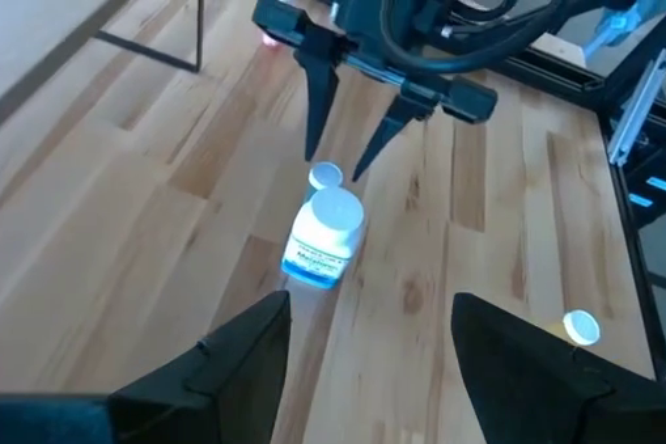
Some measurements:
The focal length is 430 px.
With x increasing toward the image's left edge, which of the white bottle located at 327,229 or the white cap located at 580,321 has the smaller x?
the white cap

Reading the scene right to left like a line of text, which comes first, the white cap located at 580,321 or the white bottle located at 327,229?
the white cap

